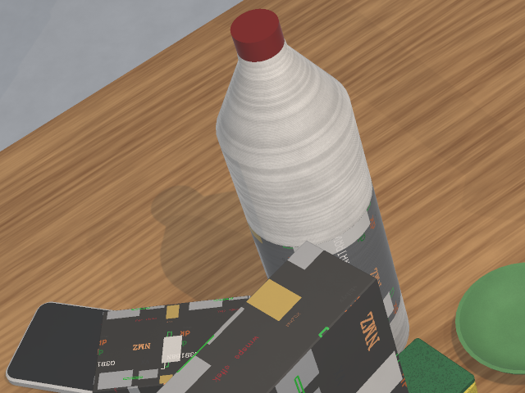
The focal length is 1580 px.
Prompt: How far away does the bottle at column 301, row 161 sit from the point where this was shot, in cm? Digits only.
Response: 97.5

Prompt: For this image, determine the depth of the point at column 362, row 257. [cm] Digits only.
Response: 105.7

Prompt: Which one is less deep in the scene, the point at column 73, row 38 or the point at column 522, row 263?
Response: point at column 522, row 263

